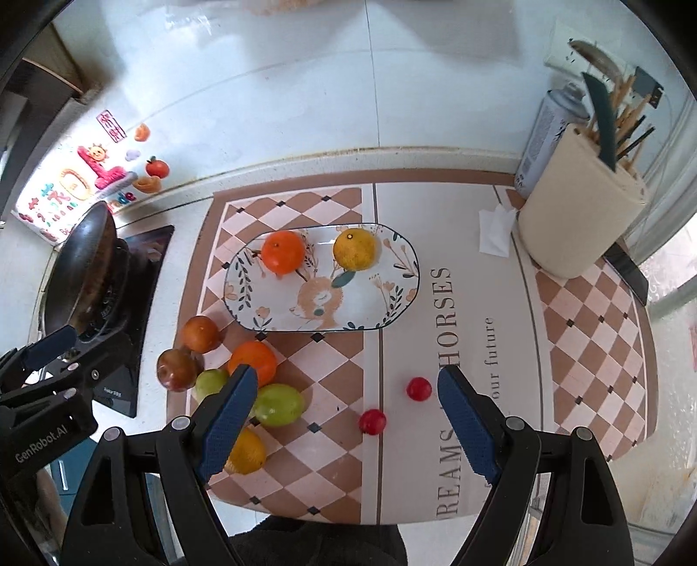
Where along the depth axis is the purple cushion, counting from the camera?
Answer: No purple cushion in this image
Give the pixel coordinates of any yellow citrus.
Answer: (354, 249)
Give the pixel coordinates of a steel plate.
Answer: Not visible
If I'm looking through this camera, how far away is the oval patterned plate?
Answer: 35.9 centimeters
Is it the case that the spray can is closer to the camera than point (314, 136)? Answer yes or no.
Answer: Yes
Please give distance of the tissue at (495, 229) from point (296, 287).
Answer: 31.8 centimeters
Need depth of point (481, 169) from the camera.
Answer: 43.6 centimeters
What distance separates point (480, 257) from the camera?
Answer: 37.4 centimeters
